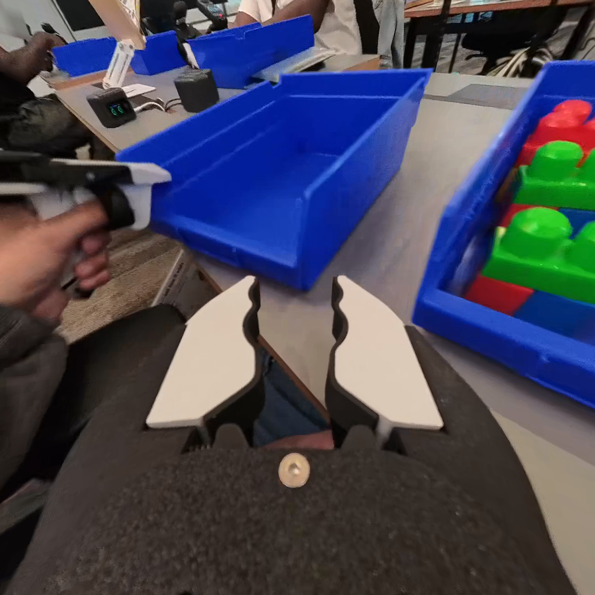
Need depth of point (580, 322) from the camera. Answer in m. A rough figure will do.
Point (580, 322) has a depth from the camera of 0.16 meters.
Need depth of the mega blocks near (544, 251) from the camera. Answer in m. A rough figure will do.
The mega blocks near (544, 251) has a depth from the camera of 0.14 meters.
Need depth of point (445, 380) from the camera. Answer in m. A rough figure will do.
Point (445, 380) has a depth from the camera of 0.07 meters.
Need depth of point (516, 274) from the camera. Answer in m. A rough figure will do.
Point (516, 274) has a depth from the camera of 0.16 meters.
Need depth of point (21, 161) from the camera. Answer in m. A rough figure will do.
Point (21, 161) has a depth from the camera of 0.17 meters.
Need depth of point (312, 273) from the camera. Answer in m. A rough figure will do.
Point (312, 273) has a depth from the camera of 0.22 meters.
